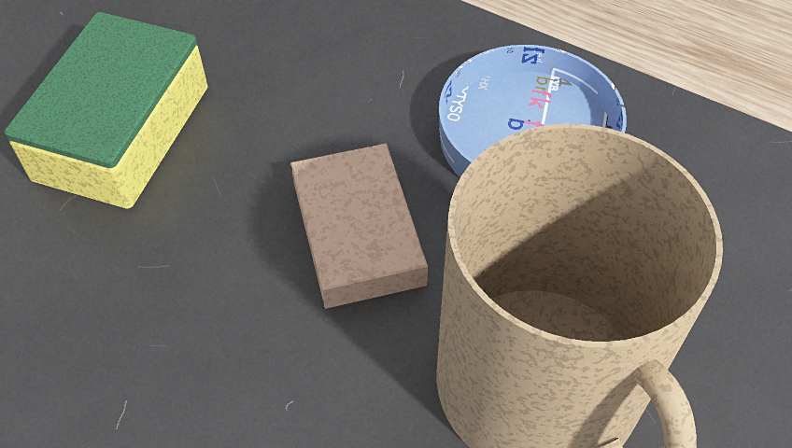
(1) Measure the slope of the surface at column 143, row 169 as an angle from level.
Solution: 90°
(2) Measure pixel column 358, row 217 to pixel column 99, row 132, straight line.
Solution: 13 centimeters
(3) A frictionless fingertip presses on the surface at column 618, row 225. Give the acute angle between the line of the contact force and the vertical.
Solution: 90°
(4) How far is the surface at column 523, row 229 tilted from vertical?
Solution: 0°
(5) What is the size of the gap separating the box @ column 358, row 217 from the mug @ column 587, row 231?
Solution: 2 centimeters
